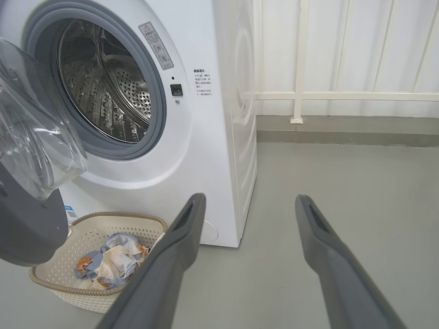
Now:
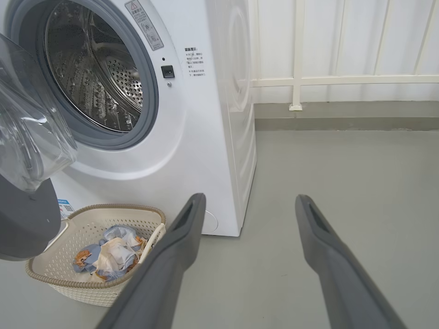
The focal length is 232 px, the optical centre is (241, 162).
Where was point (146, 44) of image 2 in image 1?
[157, 63]
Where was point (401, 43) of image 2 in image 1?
[400, 62]
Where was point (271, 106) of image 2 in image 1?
[272, 118]
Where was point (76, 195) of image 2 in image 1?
[81, 202]
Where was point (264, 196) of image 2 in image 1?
[263, 208]
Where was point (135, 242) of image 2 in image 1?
[137, 250]
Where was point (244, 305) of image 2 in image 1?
[241, 316]
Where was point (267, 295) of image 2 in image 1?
[264, 306]
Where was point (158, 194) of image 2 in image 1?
[161, 204]
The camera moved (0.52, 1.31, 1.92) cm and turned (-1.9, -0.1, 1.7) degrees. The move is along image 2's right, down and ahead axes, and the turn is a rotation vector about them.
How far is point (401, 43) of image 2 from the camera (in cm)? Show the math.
Same point in image 1: (400, 62)
Lens distortion: too large to triangulate
Depth by eye ≈ 100.8 cm
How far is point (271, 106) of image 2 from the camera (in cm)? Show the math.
Same point in image 1: (272, 118)
Lens distortion: small
Corrected for the turn = (272, 118) rotated by (1.9, 0.1, -1.7) degrees = (271, 109)
Disparity in y = 109 − 106 = 3 px, too small to triangulate
Depth by eye ≈ 131.3 cm
